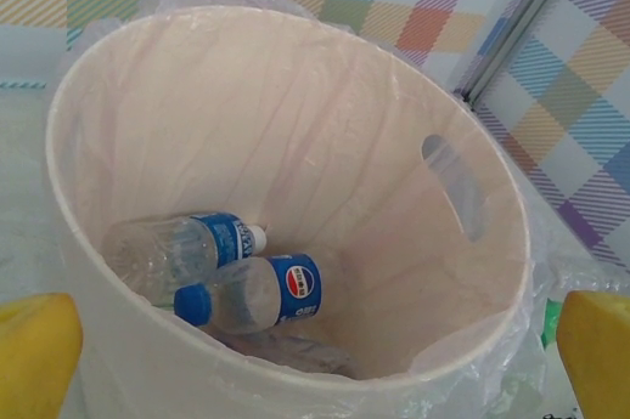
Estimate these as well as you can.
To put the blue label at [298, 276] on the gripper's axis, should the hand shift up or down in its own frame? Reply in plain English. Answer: Shift down.
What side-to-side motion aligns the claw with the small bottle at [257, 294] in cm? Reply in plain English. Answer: 4.3 centimeters to the left, roughly.
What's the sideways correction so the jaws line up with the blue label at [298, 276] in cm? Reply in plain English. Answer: It's 1.3 centimeters to the left.
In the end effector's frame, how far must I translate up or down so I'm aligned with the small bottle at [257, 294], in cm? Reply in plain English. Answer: It's 19.2 centimeters down.
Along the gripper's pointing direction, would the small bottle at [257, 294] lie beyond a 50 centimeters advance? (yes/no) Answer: no
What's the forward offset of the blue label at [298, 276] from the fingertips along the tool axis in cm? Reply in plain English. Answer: About 23.5 centimeters, forward only.
